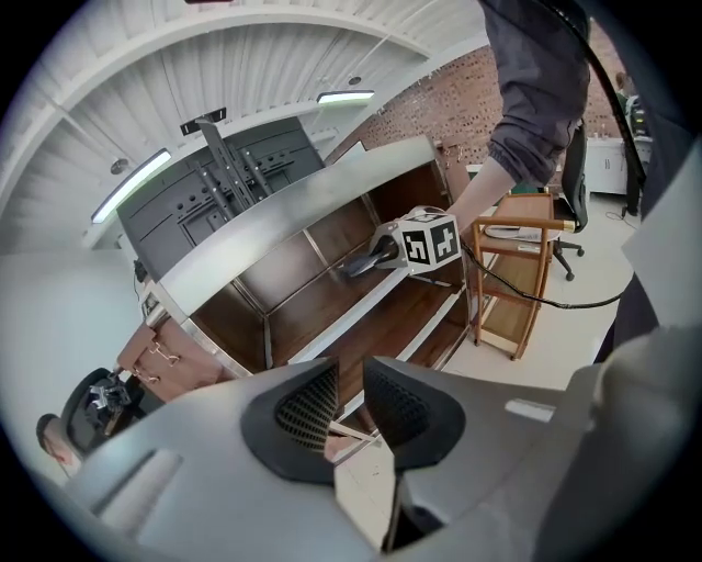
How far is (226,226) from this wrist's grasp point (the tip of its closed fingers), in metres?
0.262

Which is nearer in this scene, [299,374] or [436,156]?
[299,374]

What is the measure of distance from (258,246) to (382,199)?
0.633 m

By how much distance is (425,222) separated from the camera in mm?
200

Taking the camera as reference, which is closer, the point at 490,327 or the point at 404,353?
the point at 404,353

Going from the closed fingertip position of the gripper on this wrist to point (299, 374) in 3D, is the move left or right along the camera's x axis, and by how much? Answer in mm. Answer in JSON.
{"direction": "left", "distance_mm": 32}

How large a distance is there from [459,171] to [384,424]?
0.785m

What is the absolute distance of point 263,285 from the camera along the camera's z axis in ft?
2.165

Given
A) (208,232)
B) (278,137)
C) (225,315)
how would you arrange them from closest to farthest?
(225,315)
(208,232)
(278,137)

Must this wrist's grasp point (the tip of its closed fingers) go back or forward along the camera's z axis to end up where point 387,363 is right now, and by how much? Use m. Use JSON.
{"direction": "back", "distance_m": 0.028}

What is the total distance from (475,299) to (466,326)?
17.9cm

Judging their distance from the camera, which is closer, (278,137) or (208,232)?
(208,232)

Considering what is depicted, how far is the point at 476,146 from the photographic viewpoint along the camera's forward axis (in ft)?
6.574

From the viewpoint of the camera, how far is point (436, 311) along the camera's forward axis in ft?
2.113

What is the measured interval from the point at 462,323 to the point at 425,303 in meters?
0.317

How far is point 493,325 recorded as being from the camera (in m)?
0.823

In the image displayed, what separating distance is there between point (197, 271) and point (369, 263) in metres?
0.338

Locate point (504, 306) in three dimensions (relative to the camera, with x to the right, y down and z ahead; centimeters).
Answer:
(100.8, 18.7, 85.9)

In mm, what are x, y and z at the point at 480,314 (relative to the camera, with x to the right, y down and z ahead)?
(628, 174, 675)

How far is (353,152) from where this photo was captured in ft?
8.011

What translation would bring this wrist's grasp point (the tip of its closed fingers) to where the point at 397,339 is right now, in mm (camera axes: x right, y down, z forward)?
(178, 192, 520)

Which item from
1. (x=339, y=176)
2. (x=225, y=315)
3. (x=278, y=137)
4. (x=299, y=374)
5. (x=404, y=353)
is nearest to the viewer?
(x=299, y=374)

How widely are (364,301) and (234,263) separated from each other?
12.10 inches

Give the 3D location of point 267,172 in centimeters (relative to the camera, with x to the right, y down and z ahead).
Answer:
(-42.7, -53.7, 70.4)

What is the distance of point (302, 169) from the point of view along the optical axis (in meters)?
0.875

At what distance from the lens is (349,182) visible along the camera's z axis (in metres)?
0.294

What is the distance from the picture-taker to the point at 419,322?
2.113 ft
